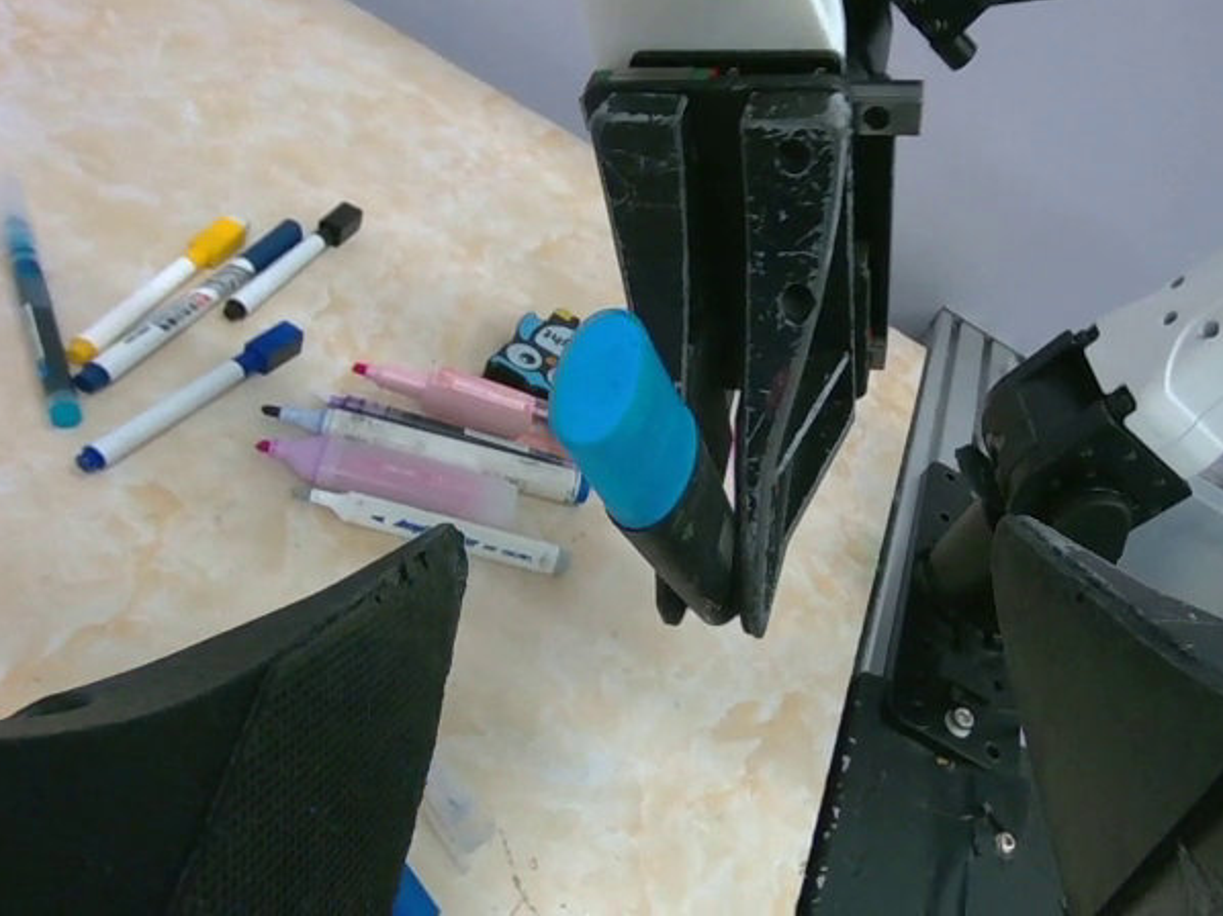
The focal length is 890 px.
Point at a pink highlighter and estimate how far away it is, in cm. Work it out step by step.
Position in the image: (338, 465)
Edge pixels: (256, 447), (516, 504)
Size in the image = √((516 − 256)² + (504 − 447)²) = 266 px
Physical size ≈ 10.3 cm
Distance = focal length × physical size ÷ size in the image = 890 × 10.3 ÷ 266 = 34.5 cm
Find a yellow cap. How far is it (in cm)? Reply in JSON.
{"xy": [217, 242], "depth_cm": 40.8}
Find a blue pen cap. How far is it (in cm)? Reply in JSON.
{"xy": [620, 416], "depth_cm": 13.8}
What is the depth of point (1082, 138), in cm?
62.3
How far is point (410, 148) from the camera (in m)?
0.55
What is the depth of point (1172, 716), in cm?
8.8
